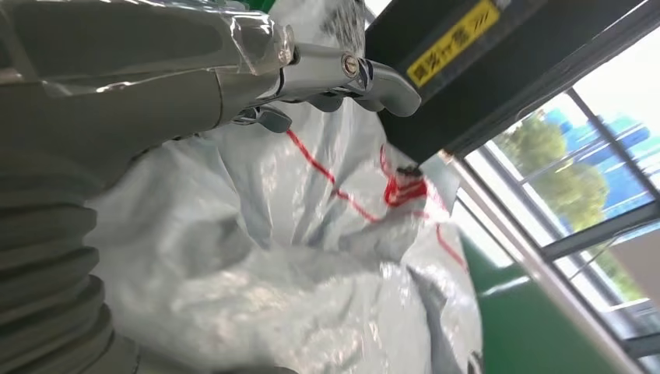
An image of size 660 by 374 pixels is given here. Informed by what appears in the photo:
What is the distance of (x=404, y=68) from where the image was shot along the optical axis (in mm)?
341

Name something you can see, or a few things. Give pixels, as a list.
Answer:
- wrinkled grey bag [296,258]
